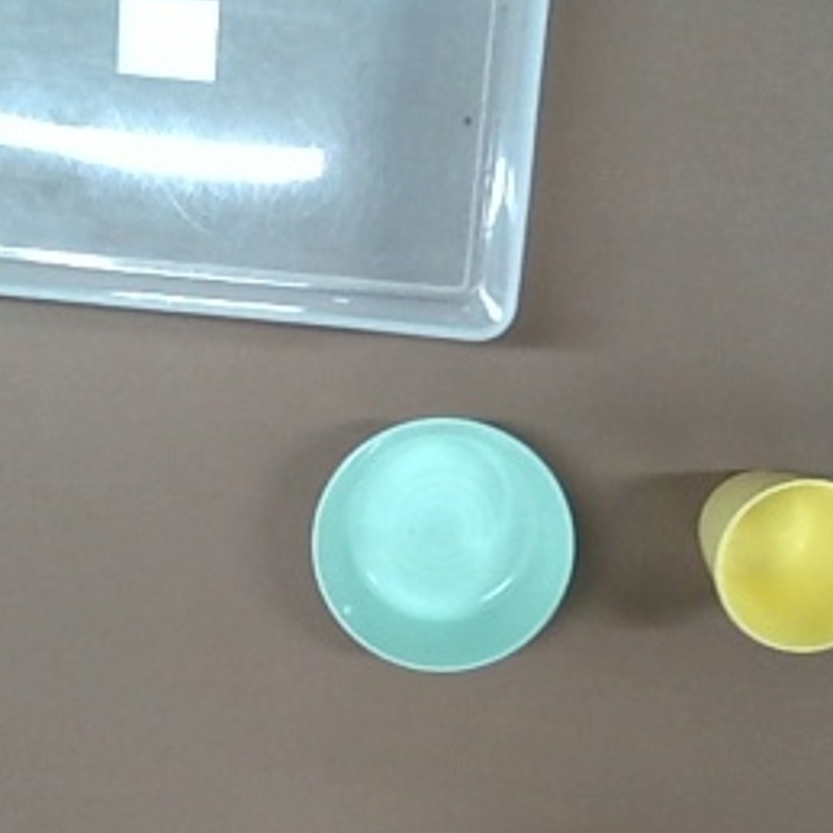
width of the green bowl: 124 mm
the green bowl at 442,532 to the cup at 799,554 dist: 171 mm
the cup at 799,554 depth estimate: 590 mm
